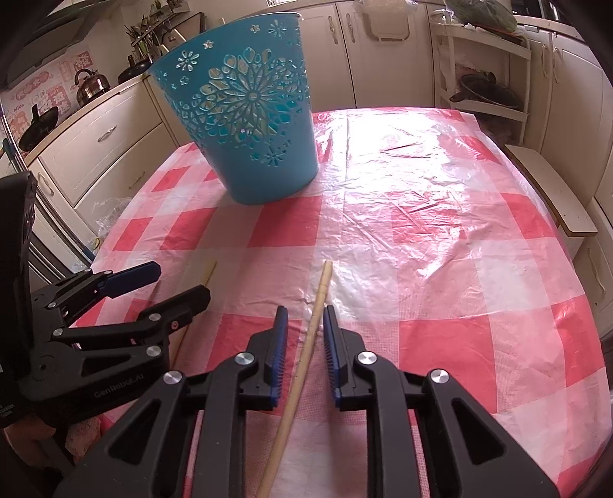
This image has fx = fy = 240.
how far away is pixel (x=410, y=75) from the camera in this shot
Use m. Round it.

0.71 m

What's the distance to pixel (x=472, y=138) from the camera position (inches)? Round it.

9 in

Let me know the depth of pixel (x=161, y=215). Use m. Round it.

0.25 m

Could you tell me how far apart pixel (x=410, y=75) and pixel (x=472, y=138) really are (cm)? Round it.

82 cm

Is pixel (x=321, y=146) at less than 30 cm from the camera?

yes

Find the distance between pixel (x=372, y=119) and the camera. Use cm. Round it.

28 cm

